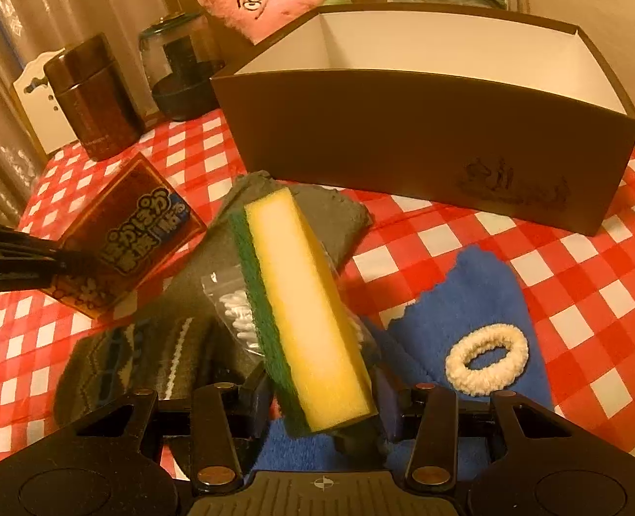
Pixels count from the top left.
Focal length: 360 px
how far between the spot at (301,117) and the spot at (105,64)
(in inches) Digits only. 14.6
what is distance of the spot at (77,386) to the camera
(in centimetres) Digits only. 22.2
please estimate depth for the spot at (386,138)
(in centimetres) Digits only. 27.1
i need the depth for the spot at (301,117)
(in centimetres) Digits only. 28.6
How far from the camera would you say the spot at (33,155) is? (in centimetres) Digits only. 124.8
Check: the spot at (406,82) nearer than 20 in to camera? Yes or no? Yes.
